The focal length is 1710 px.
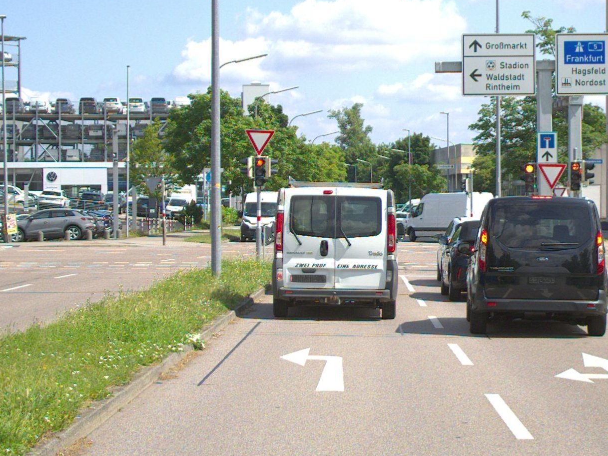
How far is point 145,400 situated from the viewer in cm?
1357

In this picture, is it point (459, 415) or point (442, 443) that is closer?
point (442, 443)

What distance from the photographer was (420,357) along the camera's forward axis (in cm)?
1895

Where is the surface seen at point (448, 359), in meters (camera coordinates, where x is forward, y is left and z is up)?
(18.64, -1.58, -1.42)

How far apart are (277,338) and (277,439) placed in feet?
32.5

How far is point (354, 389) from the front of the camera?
49.8ft

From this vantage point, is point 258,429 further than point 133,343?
No

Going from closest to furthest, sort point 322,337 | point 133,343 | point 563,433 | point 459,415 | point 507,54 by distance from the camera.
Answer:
point 563,433 → point 459,415 → point 133,343 → point 322,337 → point 507,54

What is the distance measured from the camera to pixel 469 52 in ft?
159

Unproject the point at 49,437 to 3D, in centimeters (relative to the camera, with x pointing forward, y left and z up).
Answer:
(1034, 153, -125)

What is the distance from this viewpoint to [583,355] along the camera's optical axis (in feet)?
64.3

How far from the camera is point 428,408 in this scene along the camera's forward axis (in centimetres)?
1380

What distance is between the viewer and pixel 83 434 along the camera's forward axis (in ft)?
36.0

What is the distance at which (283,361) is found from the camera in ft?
59.7

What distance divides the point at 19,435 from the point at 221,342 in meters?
10.4

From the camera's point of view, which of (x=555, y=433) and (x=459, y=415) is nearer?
(x=555, y=433)

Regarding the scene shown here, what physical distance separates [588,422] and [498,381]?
10.2 ft

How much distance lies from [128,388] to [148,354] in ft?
6.90

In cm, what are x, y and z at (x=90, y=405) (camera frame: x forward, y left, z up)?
(1194, 148, -123)

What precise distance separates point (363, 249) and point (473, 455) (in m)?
14.1

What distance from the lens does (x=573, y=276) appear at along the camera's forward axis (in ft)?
71.8

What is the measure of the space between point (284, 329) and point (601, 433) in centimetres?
1134

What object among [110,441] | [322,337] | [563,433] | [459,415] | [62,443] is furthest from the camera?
[322,337]
